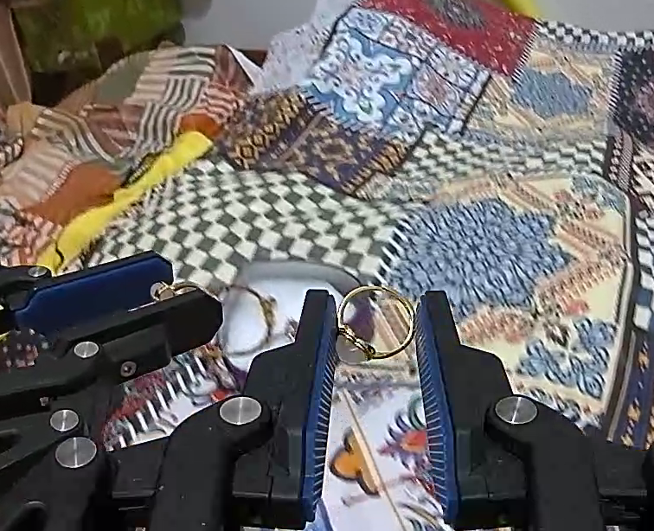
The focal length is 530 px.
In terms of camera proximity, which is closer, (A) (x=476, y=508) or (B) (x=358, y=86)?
(A) (x=476, y=508)

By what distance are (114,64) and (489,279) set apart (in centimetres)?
118.4

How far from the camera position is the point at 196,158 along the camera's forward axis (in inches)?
24.82

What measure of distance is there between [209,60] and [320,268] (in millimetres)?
862

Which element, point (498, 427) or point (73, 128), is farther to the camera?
point (73, 128)

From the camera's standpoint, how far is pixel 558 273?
336 mm

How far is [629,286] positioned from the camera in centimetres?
30.0

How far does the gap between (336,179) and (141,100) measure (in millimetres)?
751

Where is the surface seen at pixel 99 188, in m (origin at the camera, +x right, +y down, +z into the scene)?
(-0.375, -0.115, 0.815)

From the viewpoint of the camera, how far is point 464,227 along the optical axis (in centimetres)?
39.0

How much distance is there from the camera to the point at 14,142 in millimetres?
932

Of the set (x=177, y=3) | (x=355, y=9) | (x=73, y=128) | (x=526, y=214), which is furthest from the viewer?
(x=177, y=3)

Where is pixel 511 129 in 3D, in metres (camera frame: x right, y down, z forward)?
(0.213, -0.154, 0.576)

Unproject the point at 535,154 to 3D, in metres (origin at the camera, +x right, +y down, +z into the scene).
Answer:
(0.198, -0.102, 0.472)

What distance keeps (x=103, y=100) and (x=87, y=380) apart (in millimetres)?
1133

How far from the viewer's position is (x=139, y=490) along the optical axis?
0.233 ft

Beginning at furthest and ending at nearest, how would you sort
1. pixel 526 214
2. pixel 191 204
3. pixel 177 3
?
pixel 177 3 → pixel 191 204 → pixel 526 214

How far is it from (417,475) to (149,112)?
955 millimetres

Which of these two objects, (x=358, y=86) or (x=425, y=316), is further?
(x=358, y=86)

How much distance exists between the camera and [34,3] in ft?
4.417

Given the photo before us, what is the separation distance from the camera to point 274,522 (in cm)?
7.3

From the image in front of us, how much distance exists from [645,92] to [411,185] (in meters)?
0.406

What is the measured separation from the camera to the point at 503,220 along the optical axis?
1.286 ft
